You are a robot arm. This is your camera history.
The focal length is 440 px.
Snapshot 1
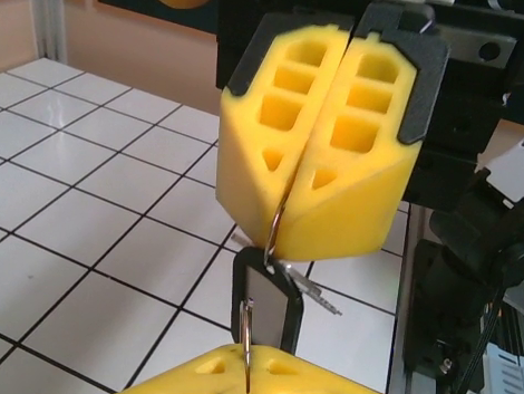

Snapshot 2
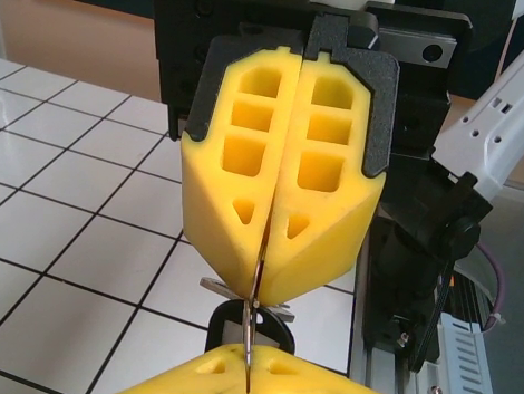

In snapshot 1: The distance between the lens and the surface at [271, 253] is 10.0 cm.
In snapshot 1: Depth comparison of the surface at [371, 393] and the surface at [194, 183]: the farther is the surface at [194, 183].
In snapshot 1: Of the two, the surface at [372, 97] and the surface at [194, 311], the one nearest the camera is the surface at [372, 97].
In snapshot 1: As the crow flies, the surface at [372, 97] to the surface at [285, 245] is 4.6 cm.
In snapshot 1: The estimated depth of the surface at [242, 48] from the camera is 16.0 cm.
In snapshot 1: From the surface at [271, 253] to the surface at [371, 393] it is 3.8 cm.
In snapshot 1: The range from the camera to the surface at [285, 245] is 9.9 cm.
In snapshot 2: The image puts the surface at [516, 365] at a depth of 43.4 cm.
